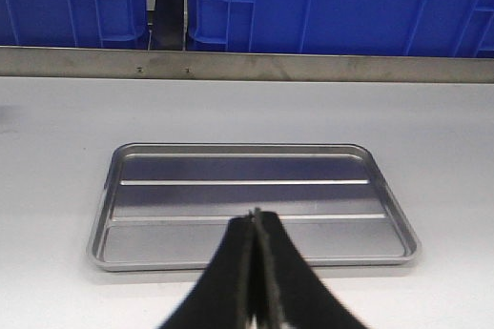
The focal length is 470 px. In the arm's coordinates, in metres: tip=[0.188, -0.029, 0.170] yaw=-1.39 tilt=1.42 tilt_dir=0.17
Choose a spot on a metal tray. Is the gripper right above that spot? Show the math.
Metal tray: at (171, 196)
Spot straight below the gripper: below the image
Offset right in the image ~ -0.061 m
Offset up in the image ~ 0.222 m
Image right, in the arm's axes = (cos(yaw), sin(yaw)) = (cos(-1.39), sin(-1.39)) = (0.180, -0.984)
Image up, in the arm's axes = (-sin(yaw), cos(yaw)) = (0.984, 0.180)
Move = offset right * image right + offset up * image up = -0.061 * (0.180, -0.984) + 0.222 * (0.984, 0.180) = (0.207, 0.100) m
Target = tip + move = (0.188, -0.029) + (0.207, 0.100) = (0.395, 0.071) m
Length of the move = sqrt(0.207**2 + 0.100**2) = 0.230 m
Lined up (within 0.02 m)? 0.230 >= 0.02, so no
